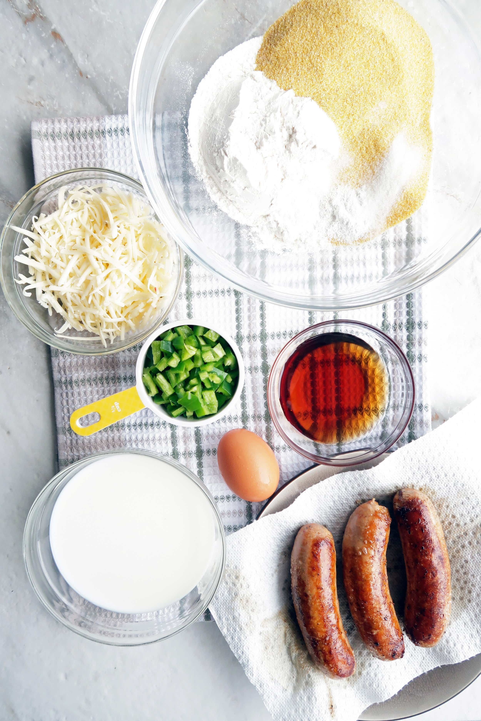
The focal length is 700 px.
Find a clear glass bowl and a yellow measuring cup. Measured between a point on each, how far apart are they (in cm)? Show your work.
Clear glass bowl: at (92, 613), depth ≈ 51.7 cm
Yellow measuring cup: at (142, 397), depth ≈ 48.9 cm
Offset in the image plane ≈ 16.7 cm
Depth offset = 51.7 - 48.9 = 2.8 cm
Distance = √(offset in the image plane² + depth offset²) = √(16.7² + 2.8²) = 16.9 cm
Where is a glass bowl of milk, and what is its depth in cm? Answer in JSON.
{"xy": [125, 547], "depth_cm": 50.1}
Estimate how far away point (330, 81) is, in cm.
40.2
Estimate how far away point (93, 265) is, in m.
0.47
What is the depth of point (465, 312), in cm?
54.1
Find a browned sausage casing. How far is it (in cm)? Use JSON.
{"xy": [424, 567], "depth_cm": 49.1}
